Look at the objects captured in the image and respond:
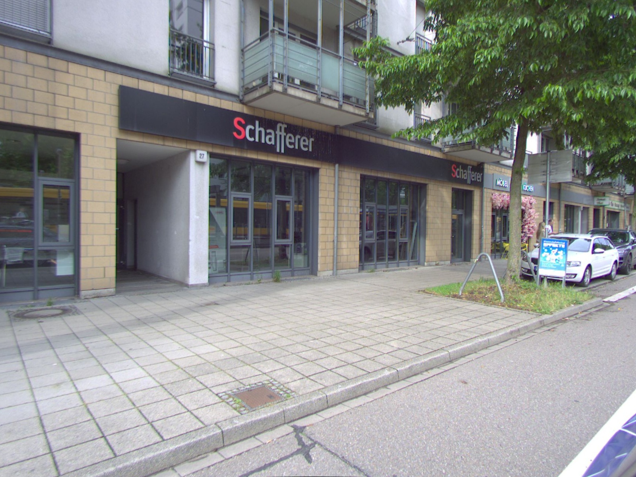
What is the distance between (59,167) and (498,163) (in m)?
17.0

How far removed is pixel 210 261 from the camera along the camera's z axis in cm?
1062

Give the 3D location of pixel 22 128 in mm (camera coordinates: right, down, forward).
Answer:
(-5251, -1884, 6939)

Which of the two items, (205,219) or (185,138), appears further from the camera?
(205,219)

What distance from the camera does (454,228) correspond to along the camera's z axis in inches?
725

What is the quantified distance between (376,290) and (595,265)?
7.36m

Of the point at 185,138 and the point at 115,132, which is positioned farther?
the point at 185,138

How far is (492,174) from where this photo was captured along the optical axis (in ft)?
58.0

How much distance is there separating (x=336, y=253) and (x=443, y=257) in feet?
19.1

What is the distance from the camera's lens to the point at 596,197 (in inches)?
1087

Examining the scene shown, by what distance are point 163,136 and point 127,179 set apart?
5023 mm

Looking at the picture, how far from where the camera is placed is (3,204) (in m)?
8.88

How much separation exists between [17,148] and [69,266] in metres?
3.41

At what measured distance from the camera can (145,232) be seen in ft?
36.2

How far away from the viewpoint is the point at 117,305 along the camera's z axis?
22.2ft

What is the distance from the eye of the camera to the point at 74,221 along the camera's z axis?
295 inches

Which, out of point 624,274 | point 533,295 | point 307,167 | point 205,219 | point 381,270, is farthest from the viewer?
point 624,274

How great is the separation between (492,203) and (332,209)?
9815 mm

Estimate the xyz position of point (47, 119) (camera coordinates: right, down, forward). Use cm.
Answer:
(-474, -201, 685)

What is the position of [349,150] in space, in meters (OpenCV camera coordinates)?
(0.92, -2.46, 11.52)

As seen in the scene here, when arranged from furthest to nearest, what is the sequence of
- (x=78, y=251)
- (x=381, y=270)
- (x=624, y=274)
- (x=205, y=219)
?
1. (x=624, y=274)
2. (x=381, y=270)
3. (x=205, y=219)
4. (x=78, y=251)

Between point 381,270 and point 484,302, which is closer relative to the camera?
point 484,302

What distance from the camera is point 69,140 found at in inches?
312
